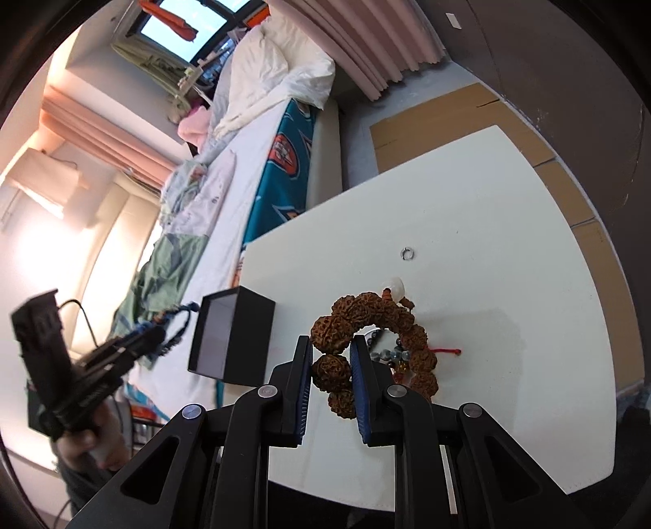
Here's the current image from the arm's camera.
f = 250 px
Of the spot at (138, 224) and the spot at (457, 140), the one nearer the lens is the spot at (457, 140).
The spot at (310, 72) and the spot at (234, 418) differ in depth, and the closer of them is the spot at (234, 418).
From where the picture was taken, the spot at (431, 254) is about 21.7 cm away.
